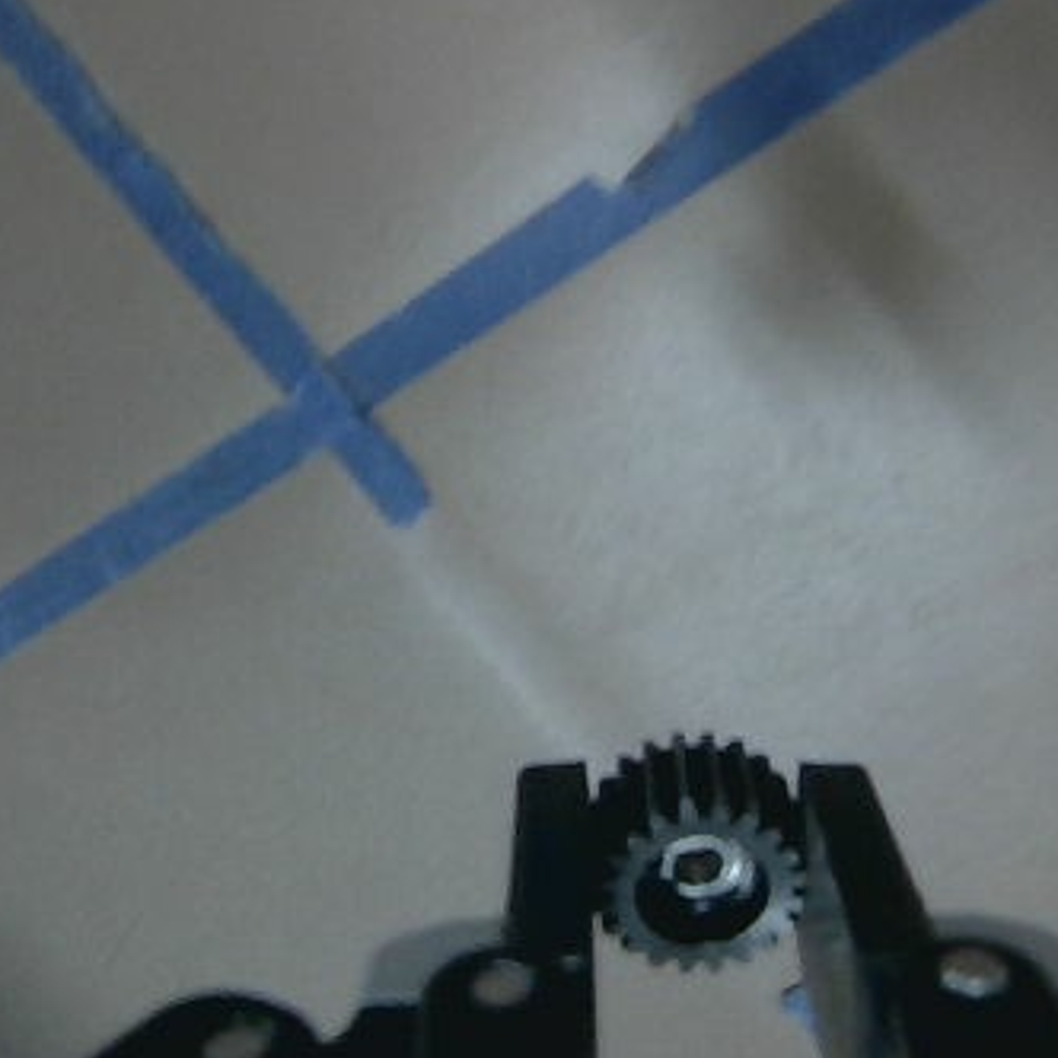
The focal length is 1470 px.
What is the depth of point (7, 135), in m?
0.209
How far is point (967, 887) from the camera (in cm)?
22.6
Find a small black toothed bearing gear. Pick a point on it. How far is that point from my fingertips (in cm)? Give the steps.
Where the fingertips would meet: pixel (695, 868), depth ≈ 16.0 cm
Small black toothed bearing gear: pixel (699, 833), depth ≈ 14.0 cm
Ahead = object depth − fingertip depth = 14.0 − 16.0 = -2.0 cm
Right of the fingertips ≈ -0.1 cm
Down from the fingertips ≈ -1.1 cm
Distance = √(ahead² + right² + down²) = √((-2.0)² + (-0.1)² + (-1.1)²) = 2.3 cm
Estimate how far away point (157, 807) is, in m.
0.253
